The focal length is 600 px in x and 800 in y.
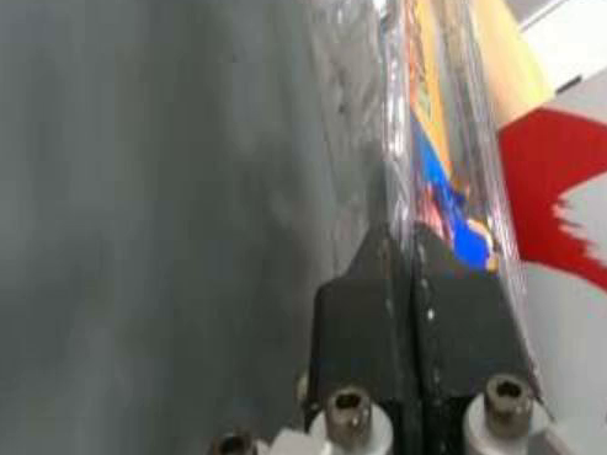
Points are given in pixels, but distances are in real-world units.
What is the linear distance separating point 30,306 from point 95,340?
16 millimetres

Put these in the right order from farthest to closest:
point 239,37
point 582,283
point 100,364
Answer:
point 582,283, point 239,37, point 100,364

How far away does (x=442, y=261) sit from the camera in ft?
0.437

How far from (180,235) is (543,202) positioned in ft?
0.836

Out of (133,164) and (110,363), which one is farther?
(133,164)

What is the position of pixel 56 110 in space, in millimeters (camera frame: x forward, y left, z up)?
(152, 61, 22)

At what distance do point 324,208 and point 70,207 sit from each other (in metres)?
0.108

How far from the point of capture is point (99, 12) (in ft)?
0.570

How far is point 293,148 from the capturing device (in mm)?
231

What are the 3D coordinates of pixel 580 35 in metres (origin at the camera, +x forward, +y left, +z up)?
(2.940, -1.414, 0.735)

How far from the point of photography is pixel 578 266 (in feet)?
1.067

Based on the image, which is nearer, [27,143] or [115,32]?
[27,143]

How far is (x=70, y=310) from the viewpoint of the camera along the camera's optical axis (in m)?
0.139

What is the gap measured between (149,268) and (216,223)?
3.0 centimetres

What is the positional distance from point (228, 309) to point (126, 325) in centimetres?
3.6

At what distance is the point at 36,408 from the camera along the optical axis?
12.6 cm

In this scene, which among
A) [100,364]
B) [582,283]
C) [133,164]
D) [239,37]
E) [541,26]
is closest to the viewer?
[100,364]

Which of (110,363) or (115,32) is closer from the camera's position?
(110,363)

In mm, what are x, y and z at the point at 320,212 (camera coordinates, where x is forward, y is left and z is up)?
(233, -7, 4)

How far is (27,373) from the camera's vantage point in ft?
0.417

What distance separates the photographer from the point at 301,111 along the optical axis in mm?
243

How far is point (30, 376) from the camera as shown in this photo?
12.7 centimetres

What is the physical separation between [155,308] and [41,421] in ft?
0.123
